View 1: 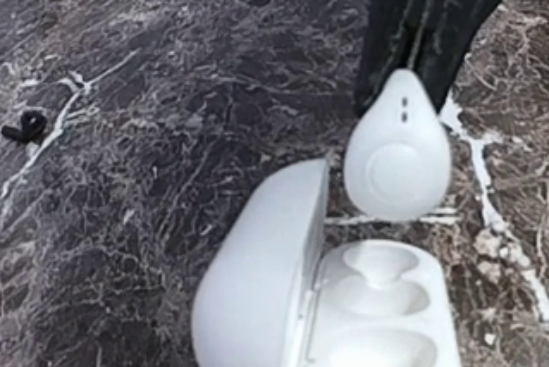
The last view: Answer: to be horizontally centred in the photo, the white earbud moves left.
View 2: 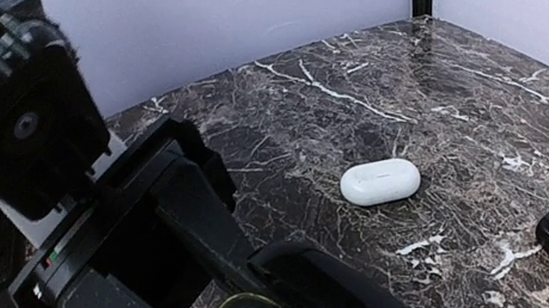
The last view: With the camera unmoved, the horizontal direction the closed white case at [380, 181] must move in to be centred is left.
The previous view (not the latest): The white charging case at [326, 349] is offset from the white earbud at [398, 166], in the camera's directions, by 0.010 metres to the left, 0.026 metres down and 0.003 metres back.
